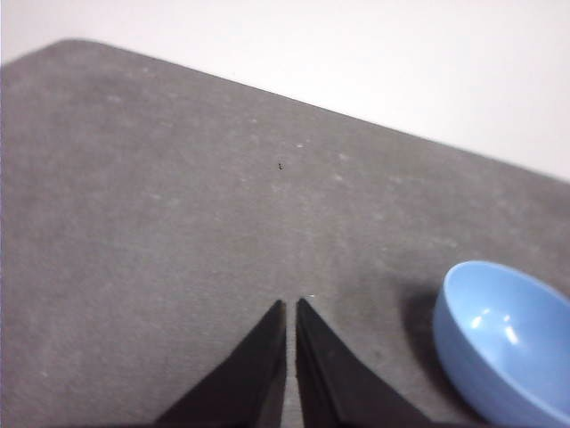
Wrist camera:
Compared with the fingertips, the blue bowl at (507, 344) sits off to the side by 6.6 inches right.
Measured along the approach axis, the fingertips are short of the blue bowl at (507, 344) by 6.2 inches.
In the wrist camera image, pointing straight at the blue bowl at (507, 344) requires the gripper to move down.
